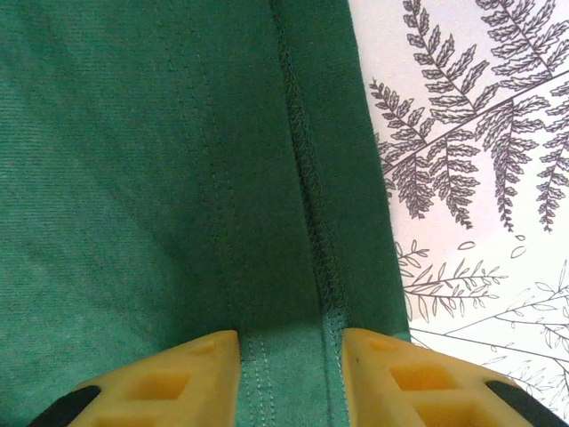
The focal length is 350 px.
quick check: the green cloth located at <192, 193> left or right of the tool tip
Left for the green cloth located at <192, 193>.
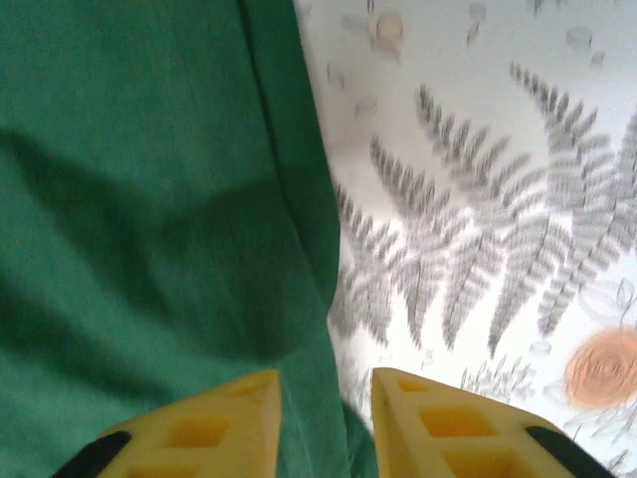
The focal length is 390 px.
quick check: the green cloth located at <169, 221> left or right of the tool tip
Left for the green cloth located at <169, 221>.
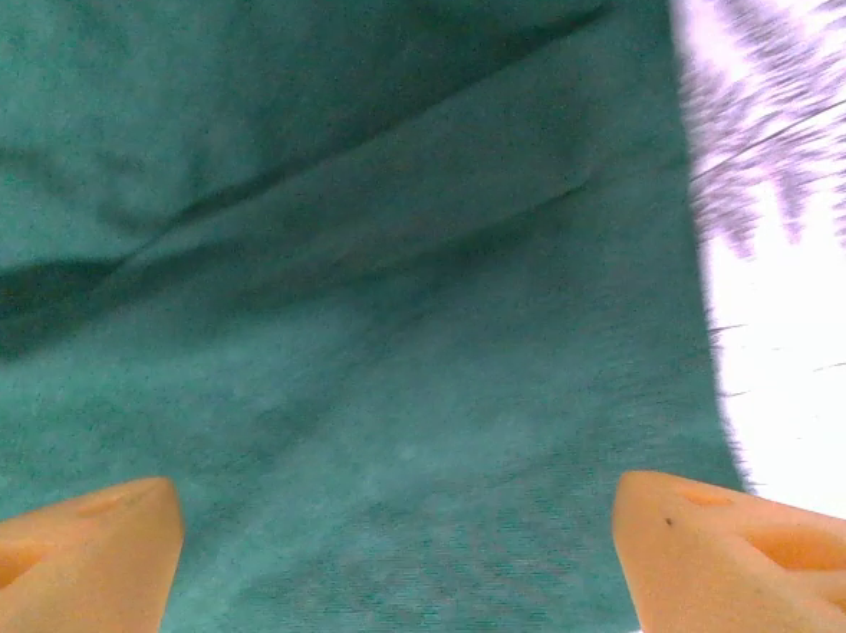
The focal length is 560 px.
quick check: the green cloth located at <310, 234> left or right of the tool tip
Left for the green cloth located at <310, 234>.
